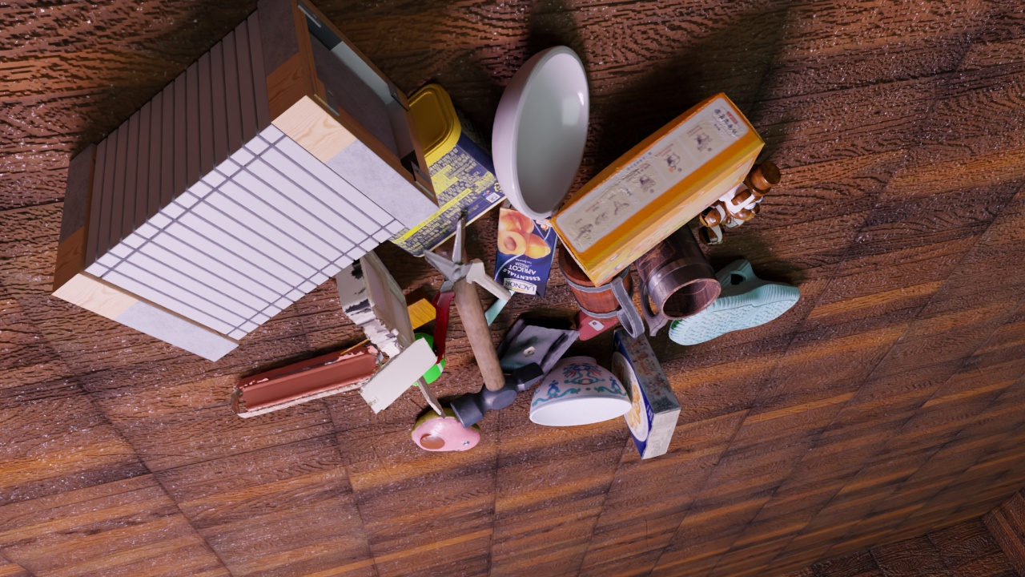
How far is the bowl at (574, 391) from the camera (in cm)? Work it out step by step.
Edge pixels: (531, 401), (630, 401)
Actual span ≈ 14.3 cm
Span in pixels = 630 − 531 = 99 px
Focal length ≈ 730 px
Depth = focal length × actual span ÷ span in pixels = 730 × 14.3 ÷ 99 = 105.4 cm
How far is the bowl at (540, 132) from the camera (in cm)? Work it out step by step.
Edge pixels: (560, 45), (532, 219)
Actual span ≈ 15.6 cm
Span in pixels = √((560 − 532)² + (219 − 45)²) = 176 px
Depth = focal length × actual span ÷ span in pixels = 730 × 15.6 ÷ 176 = 64.7 cm
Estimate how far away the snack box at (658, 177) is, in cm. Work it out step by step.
Edge pixels: (568, 252), (748, 120)
Actual span ≈ 22.0 cm
Span in pixels = √((748 − 568)² + (252 − 120)²) = 223 px
Depth = focal length × actual span ÷ span in pixels = 730 × 22.0 ÷ 223 = 72.0 cm
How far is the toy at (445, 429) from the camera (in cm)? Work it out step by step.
Edge pixels: (411, 432), (479, 432)
Actual span ≈ 10.2 cm
Span in pixels = 479 − 411 = 68 px
Depth = focal length × actual span ÷ span in pixels = 730 × 10.2 ÷ 68 = 109.5 cm
